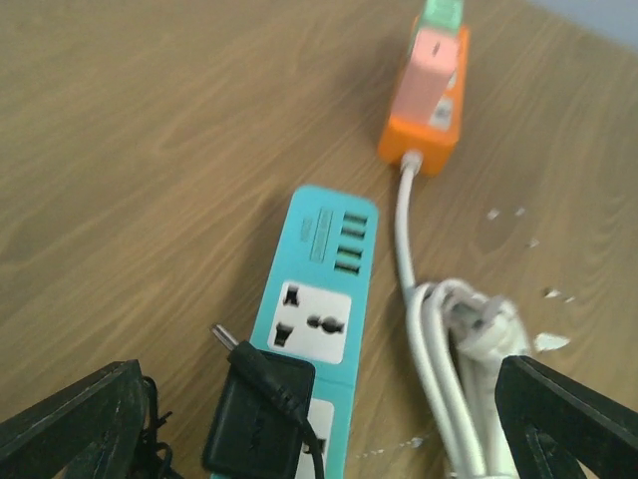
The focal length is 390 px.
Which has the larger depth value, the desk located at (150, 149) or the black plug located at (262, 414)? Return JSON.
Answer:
{"value": "desk"}
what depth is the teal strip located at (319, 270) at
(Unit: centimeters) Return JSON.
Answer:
{"value_cm": 19.2}
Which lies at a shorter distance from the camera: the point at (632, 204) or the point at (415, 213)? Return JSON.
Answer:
{"value": "point at (415, 213)"}
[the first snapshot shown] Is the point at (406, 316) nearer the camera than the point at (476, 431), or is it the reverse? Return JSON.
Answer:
{"value": "point at (476, 431)"}
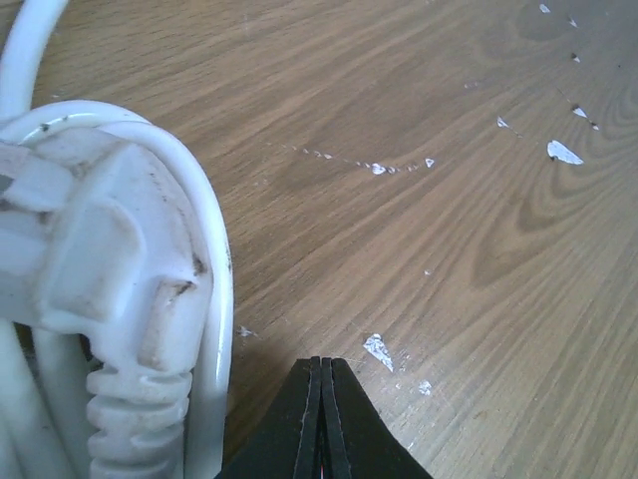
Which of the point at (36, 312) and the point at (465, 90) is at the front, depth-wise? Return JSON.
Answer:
{"value": "point at (36, 312)"}
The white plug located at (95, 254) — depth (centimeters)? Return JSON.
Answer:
{"value_cm": 6.9}
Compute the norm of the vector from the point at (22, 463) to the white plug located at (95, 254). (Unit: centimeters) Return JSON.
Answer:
{"value_cm": 4.6}
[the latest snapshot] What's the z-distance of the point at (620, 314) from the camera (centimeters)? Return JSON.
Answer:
{"value_cm": 16.4}
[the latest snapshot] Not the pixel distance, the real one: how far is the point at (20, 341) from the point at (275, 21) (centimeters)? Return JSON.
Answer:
{"value_cm": 12.2}
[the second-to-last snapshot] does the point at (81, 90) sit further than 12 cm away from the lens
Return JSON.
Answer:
{"value": true}
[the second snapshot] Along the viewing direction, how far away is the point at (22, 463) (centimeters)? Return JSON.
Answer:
{"value_cm": 7.6}
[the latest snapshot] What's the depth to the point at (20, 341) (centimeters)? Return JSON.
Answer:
{"value_cm": 7.9}
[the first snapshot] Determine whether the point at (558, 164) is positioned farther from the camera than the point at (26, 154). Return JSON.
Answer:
{"value": true}
